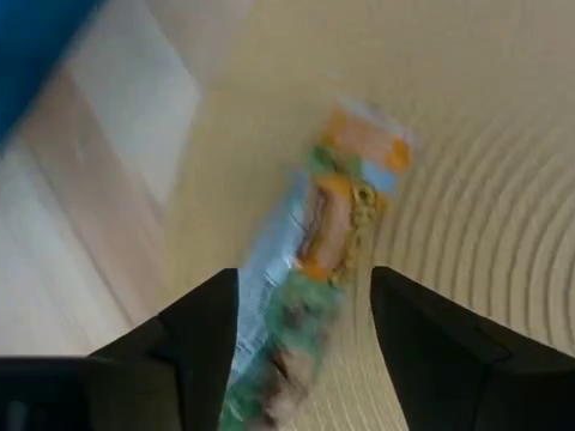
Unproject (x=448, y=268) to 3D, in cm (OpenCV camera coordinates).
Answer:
(5.5, 1.8, 13.4)

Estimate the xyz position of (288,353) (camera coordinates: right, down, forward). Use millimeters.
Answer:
(0, 49, 136)

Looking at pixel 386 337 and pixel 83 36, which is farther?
pixel 83 36

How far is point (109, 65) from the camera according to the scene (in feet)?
0.528

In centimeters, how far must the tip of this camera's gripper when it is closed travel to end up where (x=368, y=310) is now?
4.0

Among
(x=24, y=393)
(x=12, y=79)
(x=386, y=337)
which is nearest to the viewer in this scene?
(x=24, y=393)

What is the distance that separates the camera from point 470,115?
13.2cm

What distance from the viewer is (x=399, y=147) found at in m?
0.136

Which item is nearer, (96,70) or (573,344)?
(573,344)

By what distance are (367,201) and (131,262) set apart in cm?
9.9

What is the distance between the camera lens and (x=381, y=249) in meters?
0.138

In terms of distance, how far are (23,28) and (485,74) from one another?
0.561ft

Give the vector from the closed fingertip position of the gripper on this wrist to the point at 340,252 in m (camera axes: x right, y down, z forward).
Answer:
(0.013, -0.007, 0.028)

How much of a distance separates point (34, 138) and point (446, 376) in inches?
7.29

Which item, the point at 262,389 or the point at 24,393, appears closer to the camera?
the point at 24,393

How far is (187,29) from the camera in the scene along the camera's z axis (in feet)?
0.504

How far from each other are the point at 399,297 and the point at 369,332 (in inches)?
2.29

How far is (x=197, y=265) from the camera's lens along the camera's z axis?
0.498ft

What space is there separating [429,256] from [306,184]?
0.049 metres

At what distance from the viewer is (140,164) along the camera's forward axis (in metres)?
0.158

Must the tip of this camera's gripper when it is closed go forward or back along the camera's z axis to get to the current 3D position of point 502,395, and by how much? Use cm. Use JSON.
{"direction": "back", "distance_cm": 5.4}

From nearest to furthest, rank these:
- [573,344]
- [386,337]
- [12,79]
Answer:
1. [386,337]
2. [573,344]
3. [12,79]

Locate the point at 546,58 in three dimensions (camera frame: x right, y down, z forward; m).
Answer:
(0.083, -0.050, 0.127)

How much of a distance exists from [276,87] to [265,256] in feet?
0.206

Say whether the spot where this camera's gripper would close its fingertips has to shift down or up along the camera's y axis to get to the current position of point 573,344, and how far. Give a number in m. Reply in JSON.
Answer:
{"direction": "down", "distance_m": 0.021}

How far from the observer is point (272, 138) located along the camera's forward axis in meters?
0.145

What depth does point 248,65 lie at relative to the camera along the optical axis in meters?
0.147
